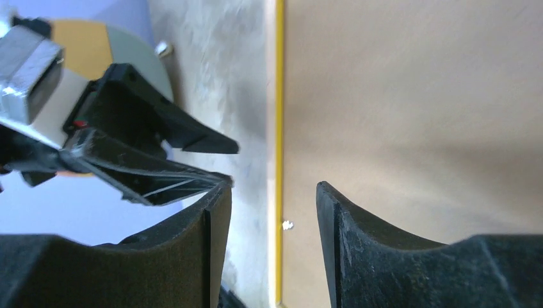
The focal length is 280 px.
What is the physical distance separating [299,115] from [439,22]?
0.122m

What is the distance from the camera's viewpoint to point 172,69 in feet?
1.631

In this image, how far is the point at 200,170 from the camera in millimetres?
243

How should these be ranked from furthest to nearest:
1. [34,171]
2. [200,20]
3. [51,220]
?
1. [51,220]
2. [200,20]
3. [34,171]

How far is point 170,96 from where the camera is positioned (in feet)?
1.543

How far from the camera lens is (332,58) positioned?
0.195 meters

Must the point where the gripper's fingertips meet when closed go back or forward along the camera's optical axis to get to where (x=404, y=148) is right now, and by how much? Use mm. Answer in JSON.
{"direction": "forward", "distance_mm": 20}

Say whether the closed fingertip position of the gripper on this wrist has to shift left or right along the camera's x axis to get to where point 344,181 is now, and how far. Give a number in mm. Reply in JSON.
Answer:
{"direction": "right", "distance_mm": 54}

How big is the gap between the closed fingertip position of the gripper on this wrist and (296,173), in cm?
11.5

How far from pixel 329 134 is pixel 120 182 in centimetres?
17.1

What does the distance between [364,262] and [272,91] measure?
208mm

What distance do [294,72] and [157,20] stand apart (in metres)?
0.408

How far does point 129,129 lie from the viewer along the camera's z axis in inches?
9.32

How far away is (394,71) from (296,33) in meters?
0.091

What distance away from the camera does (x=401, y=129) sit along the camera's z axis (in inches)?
6.62

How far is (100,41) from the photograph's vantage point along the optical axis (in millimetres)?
403

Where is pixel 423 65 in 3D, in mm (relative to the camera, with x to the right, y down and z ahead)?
(80, -50, 149)

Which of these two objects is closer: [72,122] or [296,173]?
[72,122]

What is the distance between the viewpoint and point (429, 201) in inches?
6.54

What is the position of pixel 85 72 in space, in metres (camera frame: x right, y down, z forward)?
(-0.276, -0.125, 0.396)

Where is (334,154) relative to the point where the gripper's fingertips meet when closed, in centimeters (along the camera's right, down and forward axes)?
(4.7, -1.8, 6.8)

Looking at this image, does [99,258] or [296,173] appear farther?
[296,173]

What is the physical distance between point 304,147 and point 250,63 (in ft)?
0.376

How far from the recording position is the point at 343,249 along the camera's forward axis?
0.089 m

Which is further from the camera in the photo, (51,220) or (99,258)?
(51,220)

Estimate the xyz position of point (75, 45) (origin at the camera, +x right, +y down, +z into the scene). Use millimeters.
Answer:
(-284, -160, 387)

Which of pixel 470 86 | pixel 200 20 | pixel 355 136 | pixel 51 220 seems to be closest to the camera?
pixel 470 86
